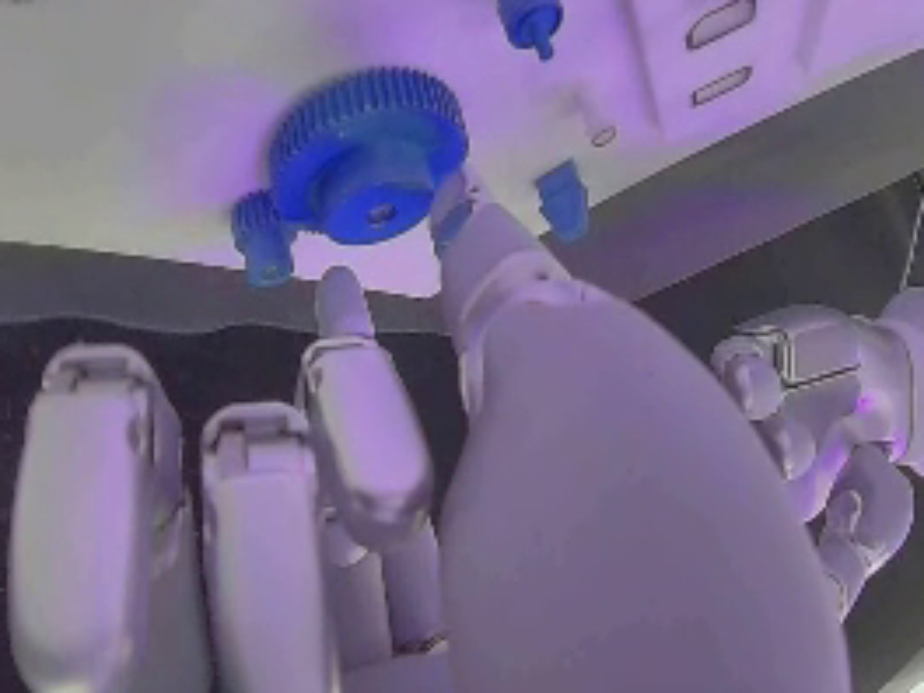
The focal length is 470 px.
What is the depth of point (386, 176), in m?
0.123
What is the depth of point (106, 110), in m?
0.086
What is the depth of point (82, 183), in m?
0.102
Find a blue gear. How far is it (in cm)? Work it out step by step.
Location: (365, 152)
Edges: (278, 201), (460, 111)
Size in the image = √((460 − 278)² + (201 − 111)²) = 203 px
Real size ≈ 5.6 cm
Distance = focal length × real size ÷ size in the image = 470 × 5.6 ÷ 203 = 13.0 cm
